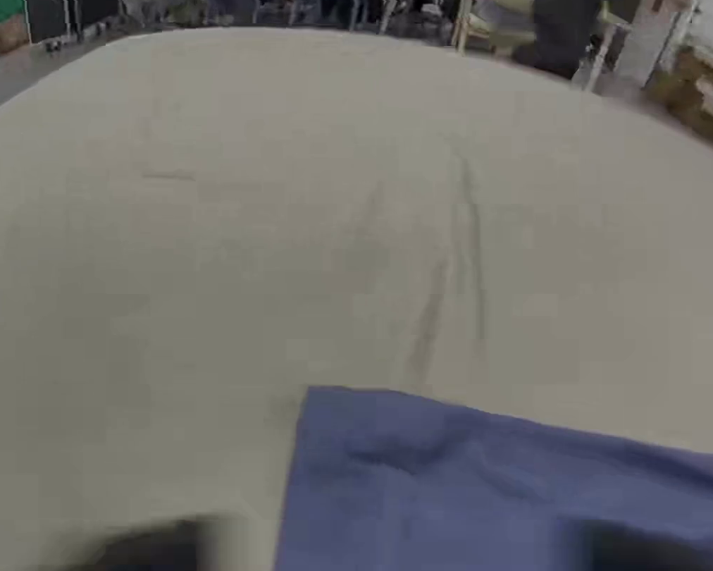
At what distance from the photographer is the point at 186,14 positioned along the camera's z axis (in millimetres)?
2770

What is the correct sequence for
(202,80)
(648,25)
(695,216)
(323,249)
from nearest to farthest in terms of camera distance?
(323,249) < (695,216) < (202,80) < (648,25)

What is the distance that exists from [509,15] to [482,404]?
2.634m

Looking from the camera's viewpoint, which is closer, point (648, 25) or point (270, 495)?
point (270, 495)

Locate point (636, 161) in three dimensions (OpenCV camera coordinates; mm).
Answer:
(506, -250, 603)

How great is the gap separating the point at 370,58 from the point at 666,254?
86.1 cm

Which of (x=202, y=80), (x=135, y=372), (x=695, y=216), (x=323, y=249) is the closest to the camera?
(x=135, y=372)

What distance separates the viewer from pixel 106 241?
369mm

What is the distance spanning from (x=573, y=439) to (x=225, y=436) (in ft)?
0.723

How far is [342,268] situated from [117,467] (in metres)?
0.228

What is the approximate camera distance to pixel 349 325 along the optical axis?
29.1cm

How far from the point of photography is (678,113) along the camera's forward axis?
388.4 centimetres

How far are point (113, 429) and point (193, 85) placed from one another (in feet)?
2.584

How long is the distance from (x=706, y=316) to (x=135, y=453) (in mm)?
521

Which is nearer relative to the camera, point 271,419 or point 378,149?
point 271,419

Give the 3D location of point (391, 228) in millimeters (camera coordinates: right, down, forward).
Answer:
(33, -55, 380)

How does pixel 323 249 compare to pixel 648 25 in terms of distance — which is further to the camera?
pixel 648 25

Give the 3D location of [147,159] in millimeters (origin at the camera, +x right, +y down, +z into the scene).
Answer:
(-290, -180, 499)

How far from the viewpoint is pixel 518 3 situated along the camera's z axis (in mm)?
1923

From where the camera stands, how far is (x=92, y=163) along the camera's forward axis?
0.510m

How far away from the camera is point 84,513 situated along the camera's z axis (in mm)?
182

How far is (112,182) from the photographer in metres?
0.460

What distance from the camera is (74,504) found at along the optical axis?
186mm
